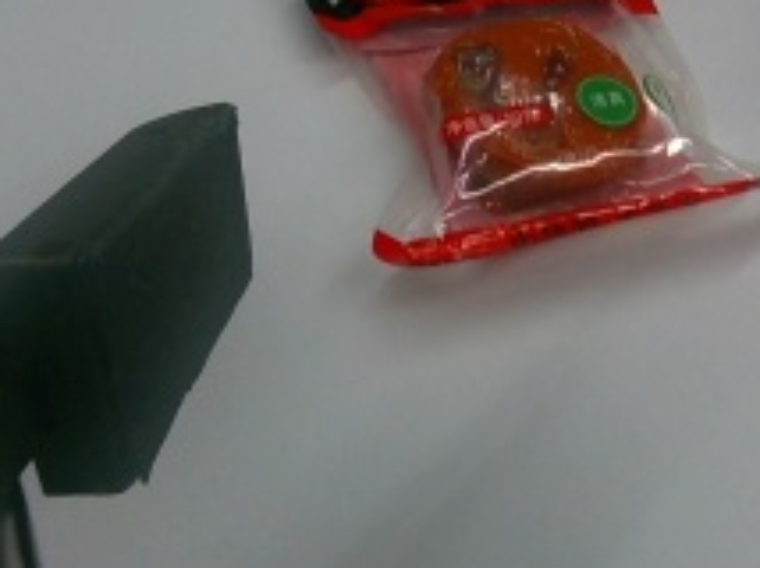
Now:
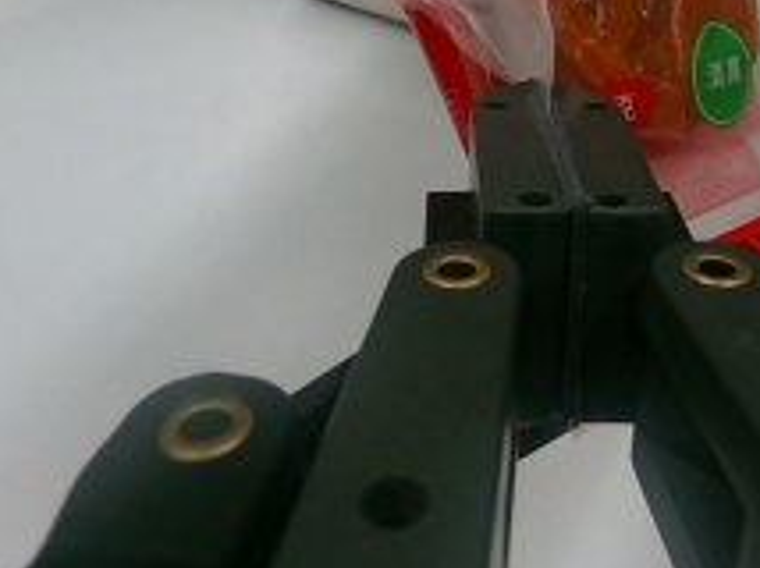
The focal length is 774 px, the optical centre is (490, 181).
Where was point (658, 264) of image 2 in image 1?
on the gripper
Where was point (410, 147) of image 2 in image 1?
out of view
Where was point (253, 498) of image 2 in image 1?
on the gripper
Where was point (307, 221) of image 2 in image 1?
out of view
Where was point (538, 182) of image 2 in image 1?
on the gripper
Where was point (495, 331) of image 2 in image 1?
on the gripper
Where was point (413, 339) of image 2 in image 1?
on the gripper
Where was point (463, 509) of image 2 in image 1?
on the gripper
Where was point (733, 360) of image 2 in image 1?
on the gripper
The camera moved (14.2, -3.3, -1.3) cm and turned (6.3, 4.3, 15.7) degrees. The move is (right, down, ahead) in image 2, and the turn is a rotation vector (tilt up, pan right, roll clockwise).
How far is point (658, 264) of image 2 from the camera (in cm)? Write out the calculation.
In image 1: it moves with the camera, so can't triangulate
Depth by eye ~ 7.7 cm
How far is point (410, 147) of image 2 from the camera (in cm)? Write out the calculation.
In image 1: out of view, so can't triangulate
Depth by eye ~ 30.1 cm
